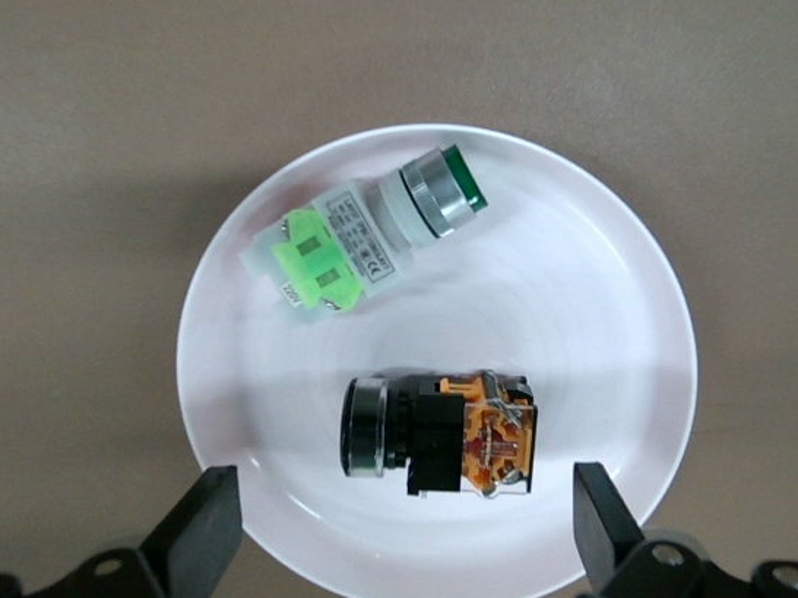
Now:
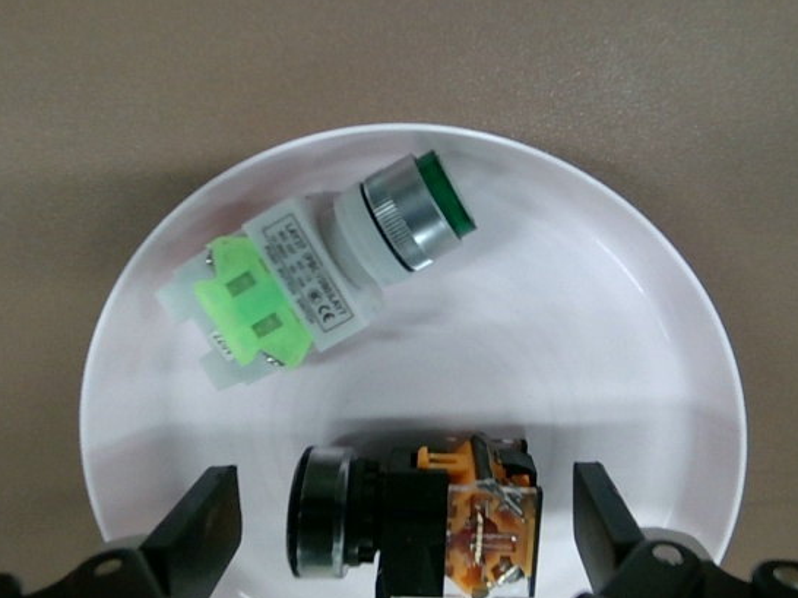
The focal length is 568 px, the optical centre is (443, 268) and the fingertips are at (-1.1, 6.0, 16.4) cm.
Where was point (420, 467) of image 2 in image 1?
[442, 392]
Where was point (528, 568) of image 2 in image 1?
[526, 469]
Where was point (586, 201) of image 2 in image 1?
[575, 186]
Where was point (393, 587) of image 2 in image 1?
[422, 483]
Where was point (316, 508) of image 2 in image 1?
[363, 421]
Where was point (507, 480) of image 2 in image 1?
[510, 402]
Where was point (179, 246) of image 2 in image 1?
[255, 219]
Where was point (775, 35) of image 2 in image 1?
[723, 56]
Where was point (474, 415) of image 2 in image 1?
[484, 356]
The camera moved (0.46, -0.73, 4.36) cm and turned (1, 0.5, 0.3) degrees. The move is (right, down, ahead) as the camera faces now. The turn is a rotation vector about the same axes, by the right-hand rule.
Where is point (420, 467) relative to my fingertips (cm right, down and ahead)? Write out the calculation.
Same point in image 1: (442, 392)
Lens distortion: small
With the camera's turn undone = (442, 392) rotated by (-1, -0.5, -0.3) degrees = (438, 402)
Shift in y = 402 - 467 = -65 px
Pixels from centre = 402 - 268 = 134 px
Depth = (focal length * move down - pixels from centre * move ahead) / shift = (568 * (-0.73) - 134 * 4.36) / (-65) = (-414.64 - 584.24) / (-65) = -998.88 / (-65) = 15.4 cm
Right of the camera = (x - centre x) * depth / focal length = (420 - 443) * 15.4 / 568 = -0.6 cm
Down from the camera = (y - centre y) * depth / focal length = (467 - 268) * 15.4 / 568 = 5.4 cm
Offset = (right, down, depth) - fingertips = (-0.6, 5.4, 15.4) - (-1.1, 6.0, 16.4) = (0.5, -0.6, -1.0) cm
Between the fingers? yes
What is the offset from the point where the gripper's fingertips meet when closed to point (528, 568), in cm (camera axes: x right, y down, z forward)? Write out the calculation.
Same point in image 1: (526, 469)
Lens distortion: small
With the camera's turn undone = (526, 469) rotated by (-1, -0.5, -0.3) degrees = (523, 480)
Shift in y = 480 - 568 = -88 px
Pixels from centre = 480 - 268 = 212 px
Depth = (focal length * move down - pixels from centre * move ahead) / shift = (568 * (-0.73) - 212 * 4.36) / (-88) = (-414.64 - 924.32) / (-88) = -1338.96 / (-88) = 15.2 cm
Right of the camera = (x - centre x) * depth / focal length = (528 - 443) * 15.2 / 568 = 2.3 cm
Down from the camera = (y - centre y) * depth / focal length = (568 - 268) * 15.2 / 568 = 8.0 cm
Offset = (right, down, depth) - fingertips = (2.3, 8.0, 15.2) - (-1.1, 6.0, 16.4) = (3.4, 2.0, -1.2) cm
Between the fingers? no
